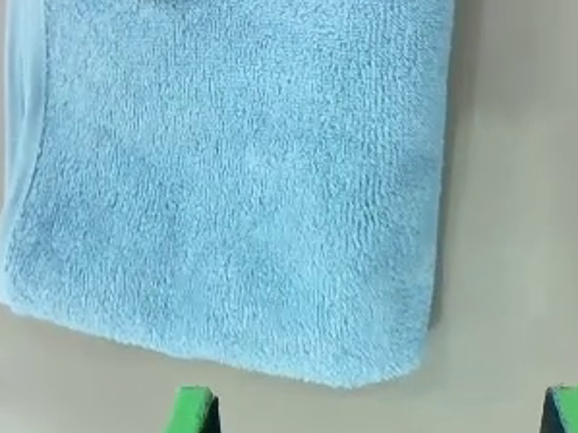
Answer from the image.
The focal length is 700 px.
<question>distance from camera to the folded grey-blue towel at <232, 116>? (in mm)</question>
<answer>roughly 227mm</answer>
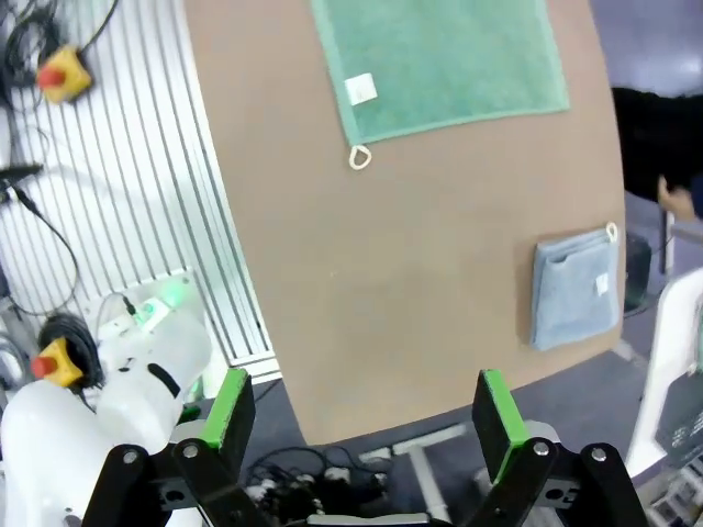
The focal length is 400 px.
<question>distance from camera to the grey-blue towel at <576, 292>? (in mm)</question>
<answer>roughly 555mm</answer>
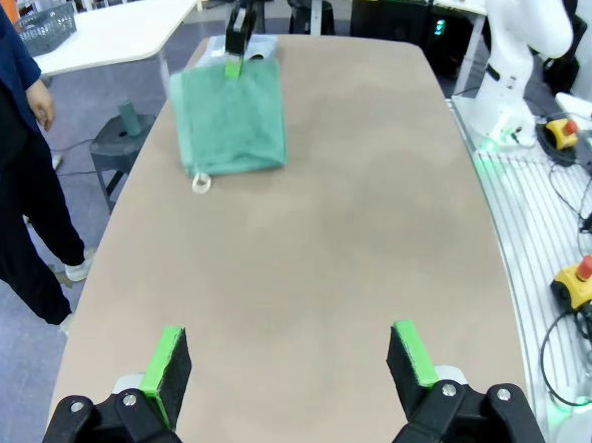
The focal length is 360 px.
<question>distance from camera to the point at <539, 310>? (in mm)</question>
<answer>roughly 569mm</answer>
